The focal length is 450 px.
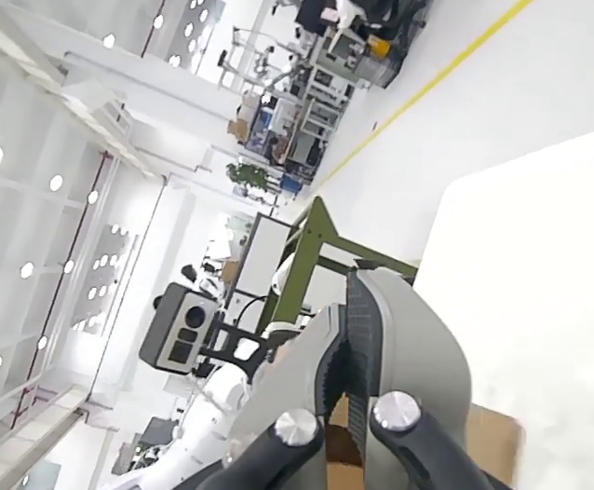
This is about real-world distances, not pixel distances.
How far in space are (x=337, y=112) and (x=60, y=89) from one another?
3034 mm

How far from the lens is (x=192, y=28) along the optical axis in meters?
6.643

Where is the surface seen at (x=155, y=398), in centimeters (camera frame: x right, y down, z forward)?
(-191.8, 202.5, 604.9)

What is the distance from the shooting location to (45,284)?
6472 mm

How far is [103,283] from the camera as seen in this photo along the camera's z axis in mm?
6661

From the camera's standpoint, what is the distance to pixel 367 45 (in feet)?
11.125

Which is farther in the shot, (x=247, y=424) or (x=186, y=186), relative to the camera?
(x=186, y=186)

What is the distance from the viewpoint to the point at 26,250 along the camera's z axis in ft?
19.928

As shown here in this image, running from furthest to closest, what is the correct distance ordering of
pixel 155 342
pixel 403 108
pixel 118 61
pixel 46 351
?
1. pixel 46 351
2. pixel 118 61
3. pixel 403 108
4. pixel 155 342

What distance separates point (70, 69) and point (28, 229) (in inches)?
80.04

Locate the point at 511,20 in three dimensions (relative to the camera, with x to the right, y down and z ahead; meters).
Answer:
(1.000, -1.071, 2.057)

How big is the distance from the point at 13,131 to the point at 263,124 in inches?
109.99

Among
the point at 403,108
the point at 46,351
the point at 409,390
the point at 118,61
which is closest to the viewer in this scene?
the point at 409,390

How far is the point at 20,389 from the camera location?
6115 mm

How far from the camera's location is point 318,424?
0.083 m

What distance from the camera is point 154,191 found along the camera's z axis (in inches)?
274.74

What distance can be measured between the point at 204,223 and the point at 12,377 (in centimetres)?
321.6

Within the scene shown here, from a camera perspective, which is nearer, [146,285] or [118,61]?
[118,61]

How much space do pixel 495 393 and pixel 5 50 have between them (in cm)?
594.2

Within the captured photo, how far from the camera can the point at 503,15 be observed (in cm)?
210.9

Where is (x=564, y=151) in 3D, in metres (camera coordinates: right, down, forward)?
(0.295, -0.109, 0.468)

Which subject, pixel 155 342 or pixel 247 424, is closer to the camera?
pixel 247 424

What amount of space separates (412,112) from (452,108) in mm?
622
